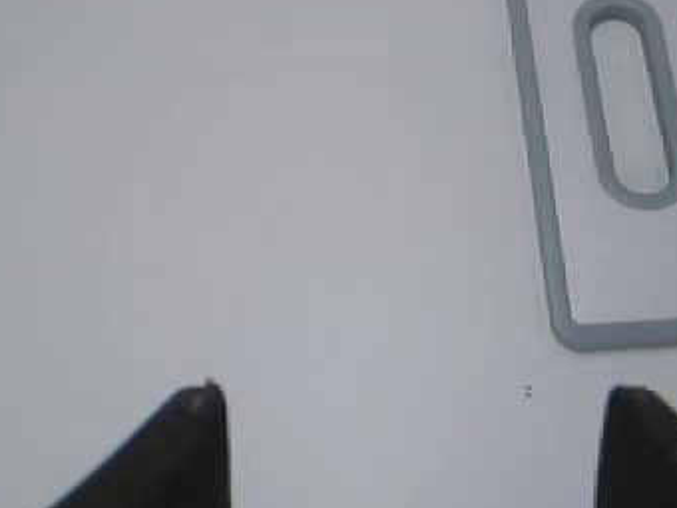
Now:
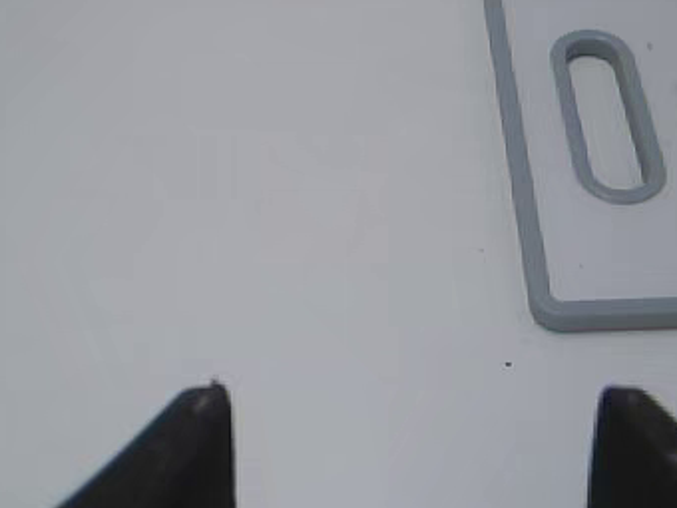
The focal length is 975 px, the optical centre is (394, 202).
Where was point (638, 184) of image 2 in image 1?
[662, 186]
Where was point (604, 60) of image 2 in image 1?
[630, 25]
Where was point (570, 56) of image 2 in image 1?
[594, 23]
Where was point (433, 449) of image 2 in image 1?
[455, 482]
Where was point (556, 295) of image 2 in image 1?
[577, 318]
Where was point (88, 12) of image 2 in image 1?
out of view
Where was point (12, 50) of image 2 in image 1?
[8, 31]
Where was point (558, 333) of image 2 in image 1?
[578, 352]
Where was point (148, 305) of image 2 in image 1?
[172, 331]
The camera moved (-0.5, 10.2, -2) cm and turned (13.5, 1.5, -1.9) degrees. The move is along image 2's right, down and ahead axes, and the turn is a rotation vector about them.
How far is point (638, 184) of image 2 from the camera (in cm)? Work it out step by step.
In image 1: (662, 186)
Lens distortion: small
With the camera's turn undone = (662, 186) rotated by (-13.5, -1.5, 1.9) degrees = (638, 427)
Disparity in y = 427 - 184 = 243 px
Pixels from centre = 427 - 202 = 225 px
Depth = (focal length * move down - pixels from centre * move ahead) / disparity = (975 * 10.2 - 225 * (-2)) / 243 = (9945 - (-450)) / 243 = 10395 / 243 = 42.8 cm
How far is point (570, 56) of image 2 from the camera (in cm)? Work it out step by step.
In image 1: (594, 23)
Lens distortion: small
With the camera's turn undone = (594, 23) rotated by (-13.5, -1.5, 1.9) degrees = (567, 261)
Disparity in y = 261 - 56 = 205 px
Pixels from centre = 261 - 202 = 59 px
Depth = (focal length * move down - pixels from centre * move ahead) / disparity = (975 * 10.2 - 59 * (-2)) / 205 = (9945 - (-118)) / 205 = 10063 / 205 = 49.1 cm
